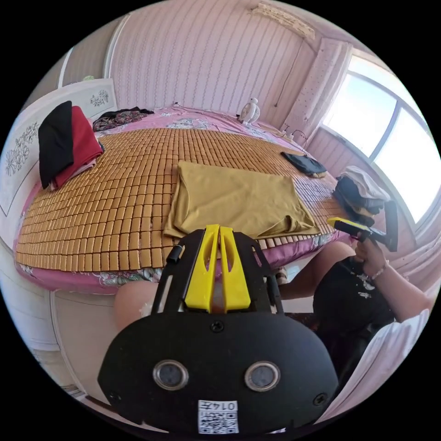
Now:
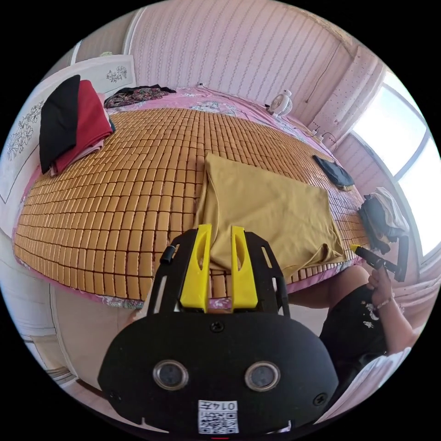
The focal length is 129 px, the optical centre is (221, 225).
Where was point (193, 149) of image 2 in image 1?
[169, 160]
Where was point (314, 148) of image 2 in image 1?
[284, 146]
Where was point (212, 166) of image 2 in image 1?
[183, 169]
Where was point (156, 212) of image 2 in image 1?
[142, 205]
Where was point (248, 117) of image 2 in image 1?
[218, 129]
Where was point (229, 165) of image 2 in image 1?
[198, 167]
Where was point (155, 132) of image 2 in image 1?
[138, 150]
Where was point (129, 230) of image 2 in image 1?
[122, 219]
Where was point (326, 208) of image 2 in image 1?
[291, 191]
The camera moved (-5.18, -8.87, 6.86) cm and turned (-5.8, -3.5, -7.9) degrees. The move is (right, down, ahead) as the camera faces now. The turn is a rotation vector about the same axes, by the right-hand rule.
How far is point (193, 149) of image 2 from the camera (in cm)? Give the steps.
Match in image 1: (169, 160)
Lens distortion: too large to triangulate
Depth by eye ≈ 38.6 cm
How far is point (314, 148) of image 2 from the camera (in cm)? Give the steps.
Match in image 1: (284, 146)
Lens distortion: too large to triangulate
Depth by eye ≈ 86.0 cm
